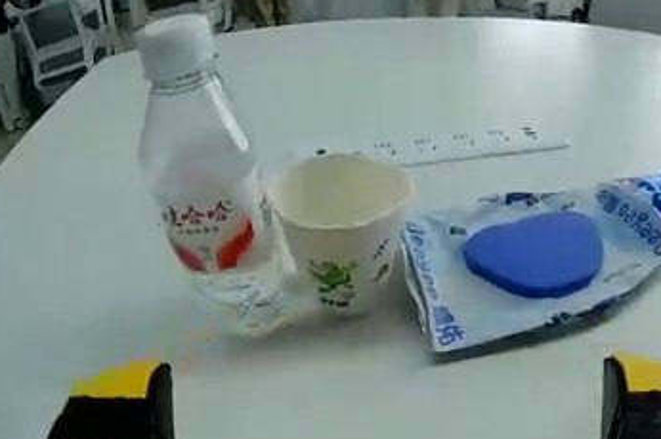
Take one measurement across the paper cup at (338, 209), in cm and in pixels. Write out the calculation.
Real size ~ 8.5 cm
Edge pixels: (319, 298), (351, 154)
Size in the image = sqrt((351 - 319)**2 + (298 - 154)**2) = 148 px
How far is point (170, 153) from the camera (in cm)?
14.7
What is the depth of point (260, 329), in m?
0.222
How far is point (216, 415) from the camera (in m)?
0.178
